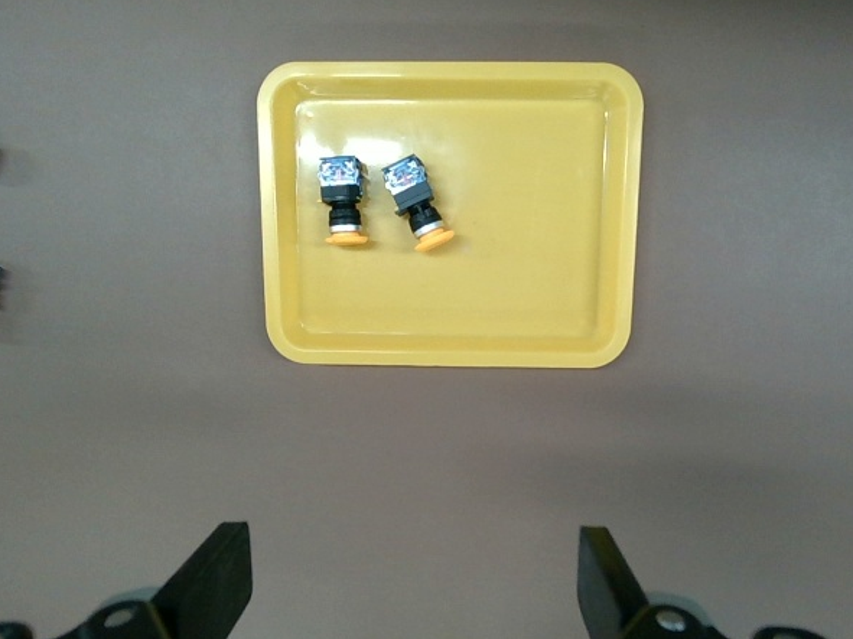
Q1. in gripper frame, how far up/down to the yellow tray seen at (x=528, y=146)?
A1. 7.5 inches up

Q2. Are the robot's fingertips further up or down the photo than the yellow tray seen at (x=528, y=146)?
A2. down

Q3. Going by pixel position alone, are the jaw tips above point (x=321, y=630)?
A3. yes

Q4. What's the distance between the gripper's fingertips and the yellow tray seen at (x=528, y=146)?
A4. about 16.7 inches

